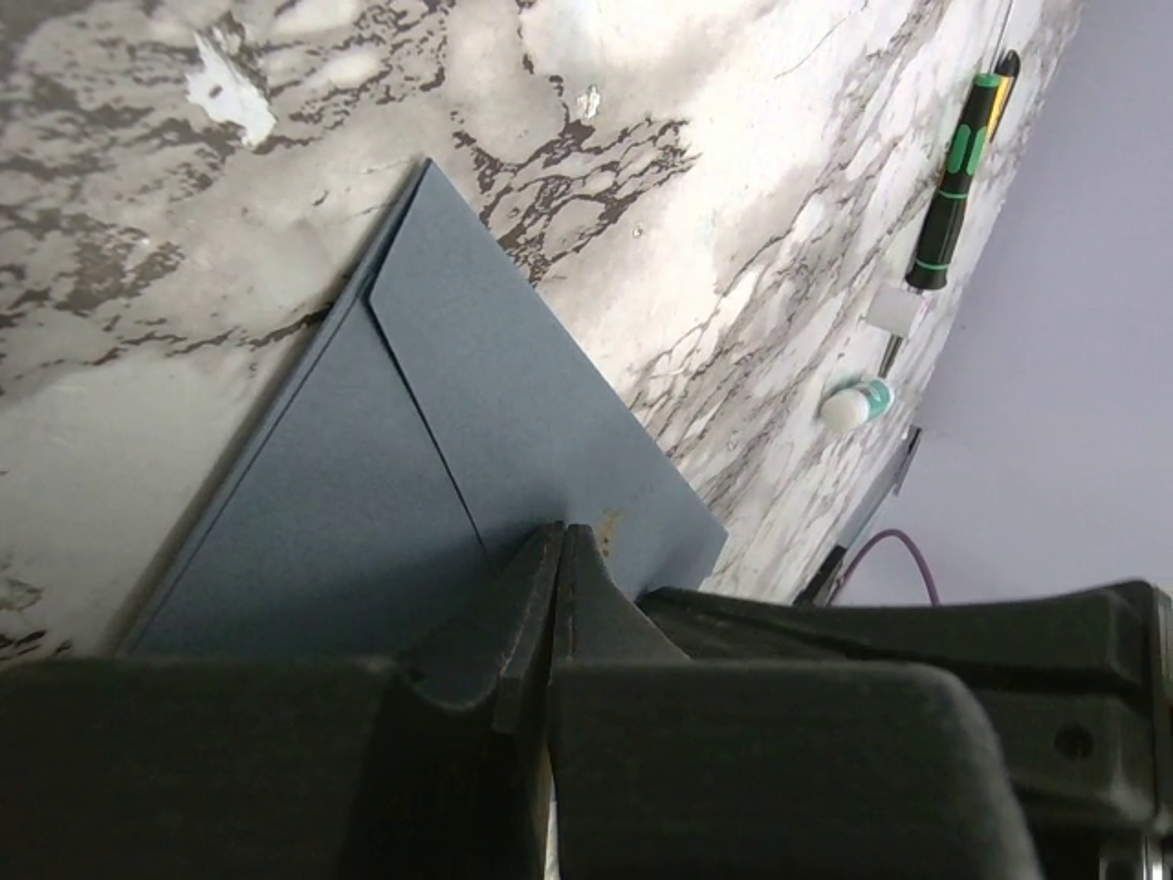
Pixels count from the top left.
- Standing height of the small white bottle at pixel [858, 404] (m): 0.019
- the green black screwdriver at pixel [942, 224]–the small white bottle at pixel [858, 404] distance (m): 0.102
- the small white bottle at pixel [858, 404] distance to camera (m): 0.323
